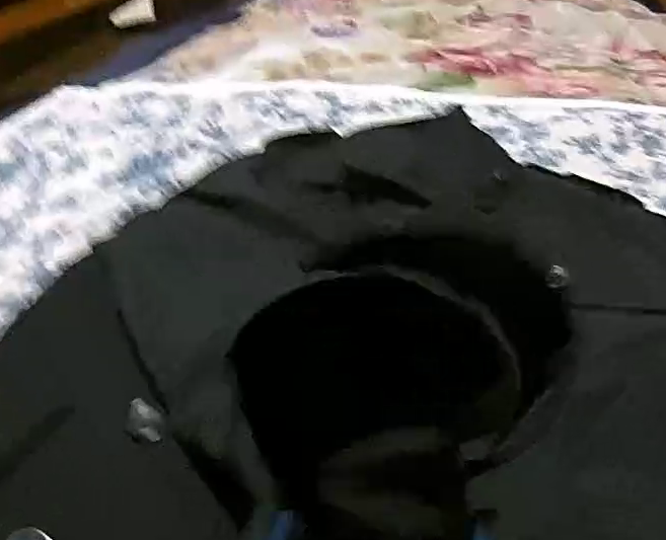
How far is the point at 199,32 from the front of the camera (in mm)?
1116

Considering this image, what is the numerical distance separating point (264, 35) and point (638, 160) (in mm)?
714

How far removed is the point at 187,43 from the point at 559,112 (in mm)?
681

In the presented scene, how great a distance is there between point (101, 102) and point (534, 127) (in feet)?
1.760

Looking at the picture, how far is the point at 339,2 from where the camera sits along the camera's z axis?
4.367 feet

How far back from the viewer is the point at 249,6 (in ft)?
4.300

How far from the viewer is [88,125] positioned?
27.70 inches

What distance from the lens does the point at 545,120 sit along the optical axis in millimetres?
638

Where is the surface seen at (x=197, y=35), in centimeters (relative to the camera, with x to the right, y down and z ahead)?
(-25.2, -44.0, 110.2)

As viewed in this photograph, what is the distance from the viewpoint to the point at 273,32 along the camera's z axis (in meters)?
1.065

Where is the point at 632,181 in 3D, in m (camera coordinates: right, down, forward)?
(0.262, -0.085, 0.514)

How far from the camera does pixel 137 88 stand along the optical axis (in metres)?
0.823

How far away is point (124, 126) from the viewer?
0.691 m

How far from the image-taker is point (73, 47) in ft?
5.232

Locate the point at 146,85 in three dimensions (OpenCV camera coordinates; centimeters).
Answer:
(-25.9, -26.3, 83.3)
